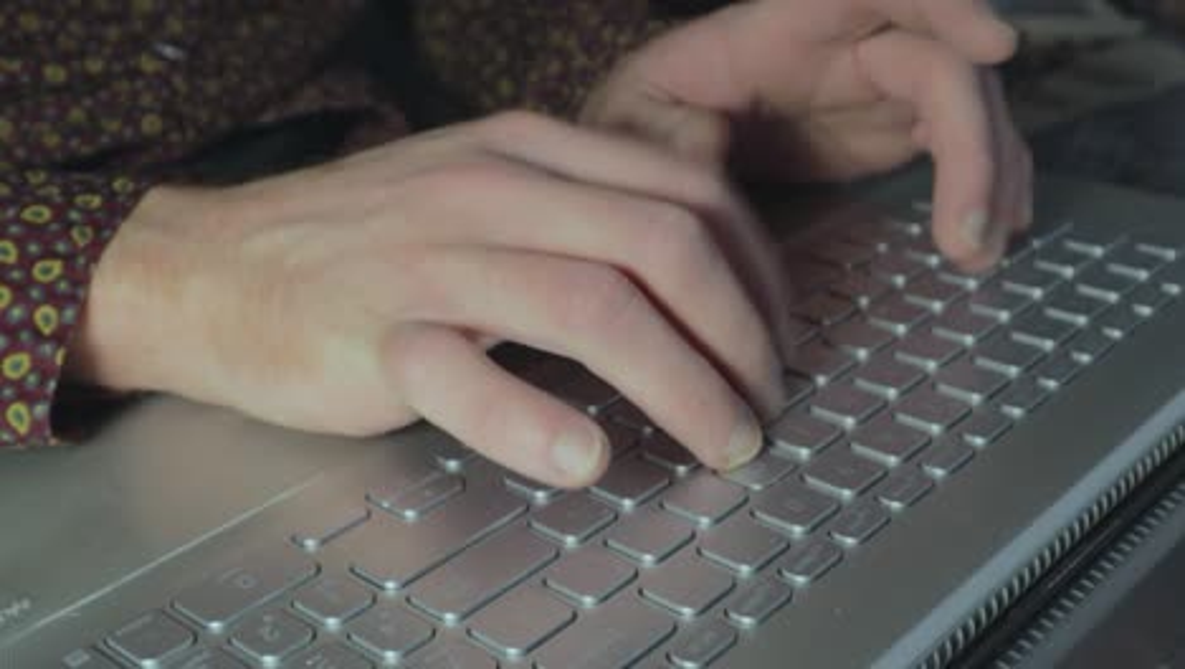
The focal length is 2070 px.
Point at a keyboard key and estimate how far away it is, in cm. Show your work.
Pixel: (429, 538)
Edge pixels: (353, 568), (560, 500)
Apparent size = √((560 - 353)² + (568 - 500)²) = 218 px
Real size ≈ 3.8 cm
Depth = focal length · real size / apparent size = 2070 · 3.8 / 218 = 36.1 cm
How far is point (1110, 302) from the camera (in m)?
0.430
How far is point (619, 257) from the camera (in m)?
0.381
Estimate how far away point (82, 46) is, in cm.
49.5
